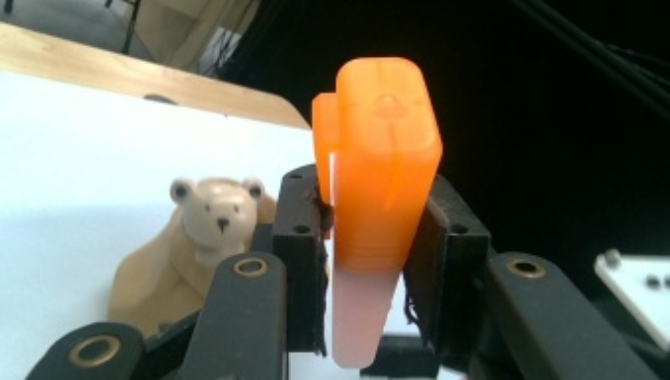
From the lens, point (6, 97) is about 26.2 centimetres away.
Between the bear figurine at (196, 250) and point (558, 299), the greater distance from the camera belongs to the bear figurine at (196, 250).
Checking point (625, 190) against the orange marker at (382, 185), the one with less depth is the orange marker at (382, 185).
The direct distance between the orange marker at (382, 185) and the bear figurine at (196, 250) works out to 11.0 centimetres.
